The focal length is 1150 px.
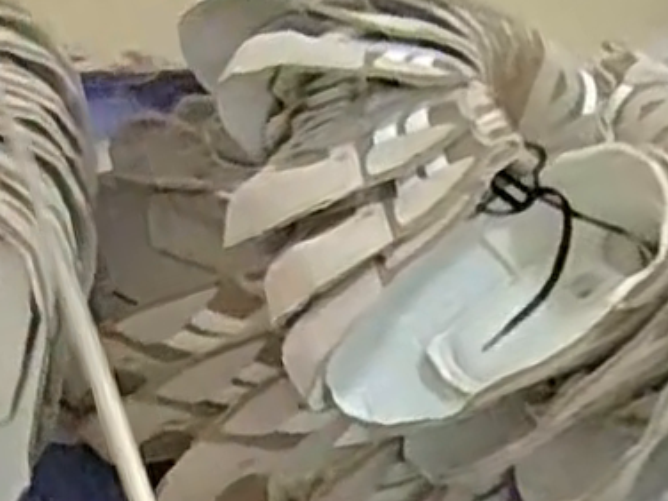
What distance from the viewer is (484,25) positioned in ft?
3.002

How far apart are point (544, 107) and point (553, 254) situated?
158mm

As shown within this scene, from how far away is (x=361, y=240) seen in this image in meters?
0.715

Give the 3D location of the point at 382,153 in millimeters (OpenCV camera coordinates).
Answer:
(30, -64, 771)

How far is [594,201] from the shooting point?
79.7cm

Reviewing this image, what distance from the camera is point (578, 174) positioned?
31.20 inches

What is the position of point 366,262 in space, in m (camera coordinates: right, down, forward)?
(0.017, 0.006, 0.698)

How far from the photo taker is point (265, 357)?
2.646ft

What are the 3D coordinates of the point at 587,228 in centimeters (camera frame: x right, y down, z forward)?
(16.7, -1.7, 83.0)

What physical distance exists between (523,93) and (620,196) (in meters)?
0.157

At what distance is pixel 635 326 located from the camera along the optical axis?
712mm

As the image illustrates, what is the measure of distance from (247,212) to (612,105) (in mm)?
367

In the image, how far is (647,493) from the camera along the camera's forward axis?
77.9 centimetres

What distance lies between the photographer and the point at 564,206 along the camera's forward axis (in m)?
0.808

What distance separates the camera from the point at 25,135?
2.755 feet
